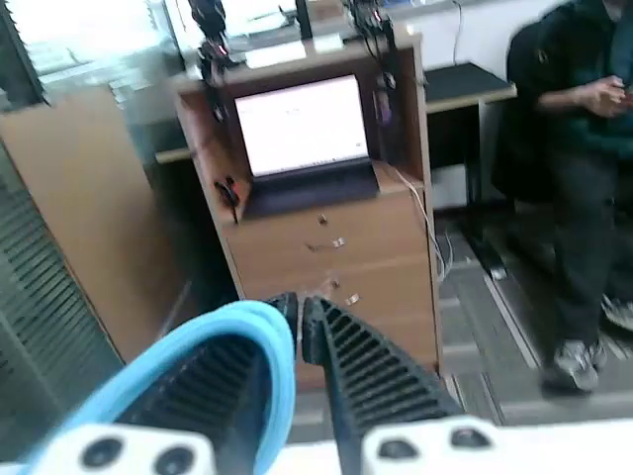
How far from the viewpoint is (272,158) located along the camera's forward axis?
1.644 meters

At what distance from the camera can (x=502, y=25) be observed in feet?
7.114

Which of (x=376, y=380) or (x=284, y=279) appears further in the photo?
(x=284, y=279)

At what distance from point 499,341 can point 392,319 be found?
514 millimetres

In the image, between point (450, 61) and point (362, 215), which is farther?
point (450, 61)

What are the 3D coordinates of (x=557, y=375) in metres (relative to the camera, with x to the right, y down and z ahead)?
(0.804, 0.478, 1.552)

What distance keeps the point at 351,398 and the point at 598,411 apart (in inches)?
66.16

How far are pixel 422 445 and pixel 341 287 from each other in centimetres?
142.5

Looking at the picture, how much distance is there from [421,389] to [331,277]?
138.5cm

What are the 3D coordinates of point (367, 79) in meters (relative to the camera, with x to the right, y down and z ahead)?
(0.142, -0.537, 1.516)

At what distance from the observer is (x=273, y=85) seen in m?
1.516

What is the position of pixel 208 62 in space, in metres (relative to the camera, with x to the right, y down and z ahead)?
(-0.334, -0.498, 1.273)

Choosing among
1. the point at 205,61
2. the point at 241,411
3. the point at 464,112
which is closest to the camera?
the point at 241,411

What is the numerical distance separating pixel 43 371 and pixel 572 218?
158.7 centimetres

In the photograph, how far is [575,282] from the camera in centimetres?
150.3

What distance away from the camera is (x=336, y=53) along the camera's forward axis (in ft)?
4.245

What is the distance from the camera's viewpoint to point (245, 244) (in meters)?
1.420

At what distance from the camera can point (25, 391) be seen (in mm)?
1026

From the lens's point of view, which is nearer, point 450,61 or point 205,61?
point 205,61

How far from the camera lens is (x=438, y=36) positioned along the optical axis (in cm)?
220.3

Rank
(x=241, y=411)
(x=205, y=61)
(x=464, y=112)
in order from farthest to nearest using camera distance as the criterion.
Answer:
(x=464, y=112) > (x=205, y=61) > (x=241, y=411)

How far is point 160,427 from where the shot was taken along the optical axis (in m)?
0.084

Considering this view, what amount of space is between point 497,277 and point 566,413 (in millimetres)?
769
